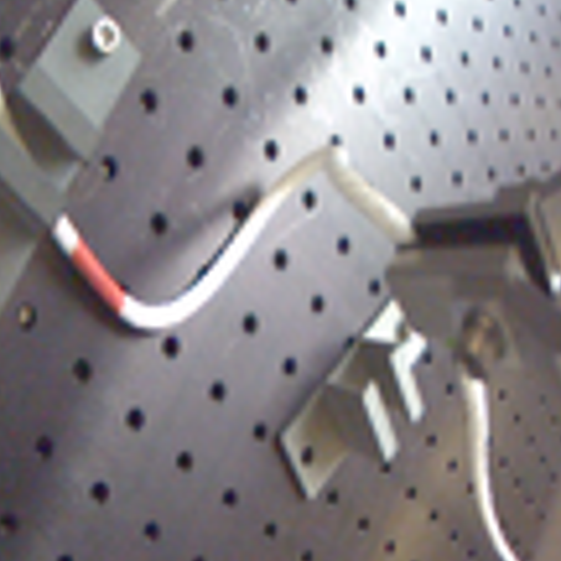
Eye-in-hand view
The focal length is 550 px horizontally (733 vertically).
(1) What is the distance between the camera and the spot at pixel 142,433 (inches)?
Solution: ~7.8 inches
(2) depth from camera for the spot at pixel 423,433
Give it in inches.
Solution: ~11.2 inches
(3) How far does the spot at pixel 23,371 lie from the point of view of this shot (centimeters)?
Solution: ~17.2 centimeters
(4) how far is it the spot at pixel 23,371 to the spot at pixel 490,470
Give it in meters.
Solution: ~0.275 meters
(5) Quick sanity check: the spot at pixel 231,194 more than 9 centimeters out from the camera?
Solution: Yes
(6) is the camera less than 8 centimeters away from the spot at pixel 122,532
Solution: No
